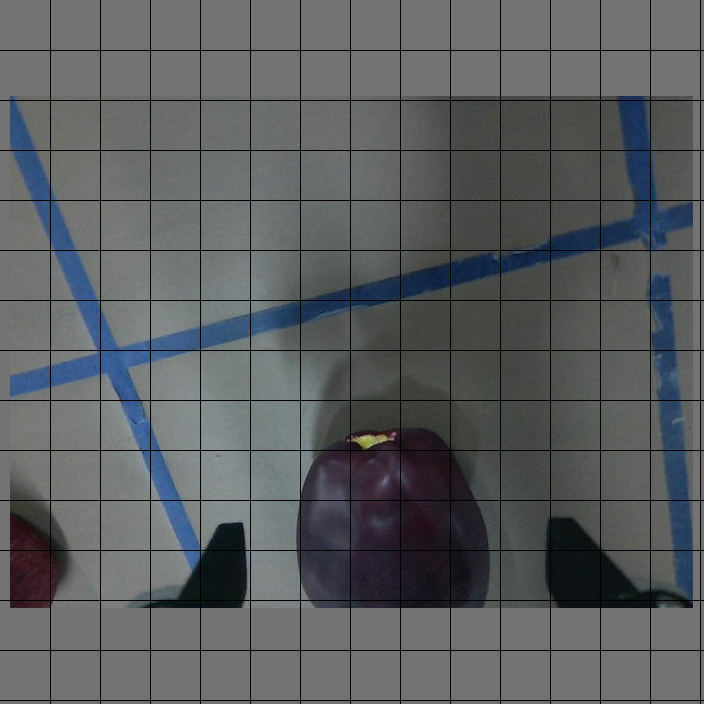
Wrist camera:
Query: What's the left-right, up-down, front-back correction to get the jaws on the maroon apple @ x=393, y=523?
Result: 0.001 meters to the right, 0.001 meters up and 0.003 meters forward.
